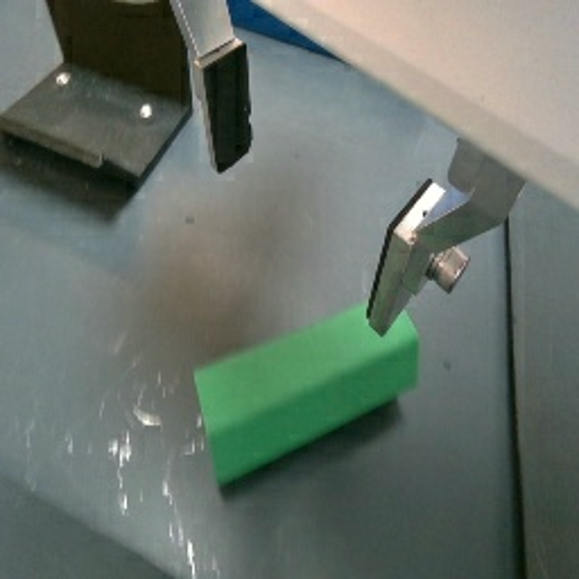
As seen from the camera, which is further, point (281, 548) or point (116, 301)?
point (116, 301)

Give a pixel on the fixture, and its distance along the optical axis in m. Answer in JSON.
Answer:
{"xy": [91, 125], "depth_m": 0.260}

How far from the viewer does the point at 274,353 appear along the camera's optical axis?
0.498ft

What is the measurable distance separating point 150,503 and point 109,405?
0.043m

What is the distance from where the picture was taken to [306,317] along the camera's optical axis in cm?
20.5

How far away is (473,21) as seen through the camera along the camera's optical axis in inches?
2.36

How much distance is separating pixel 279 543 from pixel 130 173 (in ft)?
0.616

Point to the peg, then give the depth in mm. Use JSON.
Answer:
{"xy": [148, 419], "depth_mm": 171}

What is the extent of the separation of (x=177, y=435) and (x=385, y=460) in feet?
0.331

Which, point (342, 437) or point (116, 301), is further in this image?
point (116, 301)

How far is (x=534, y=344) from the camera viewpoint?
0.190m

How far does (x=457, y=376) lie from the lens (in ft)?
0.641

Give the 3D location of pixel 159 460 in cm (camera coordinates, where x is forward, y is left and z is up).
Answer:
(16.3, 5.7, -6.0)

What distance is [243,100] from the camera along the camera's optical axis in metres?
0.161

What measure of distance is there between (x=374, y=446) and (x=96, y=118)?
25.9 centimetres

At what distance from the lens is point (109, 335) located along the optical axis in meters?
0.190

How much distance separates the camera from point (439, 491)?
0.166m

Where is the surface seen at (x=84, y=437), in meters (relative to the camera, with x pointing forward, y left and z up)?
(0.165, 0.093, -0.052)
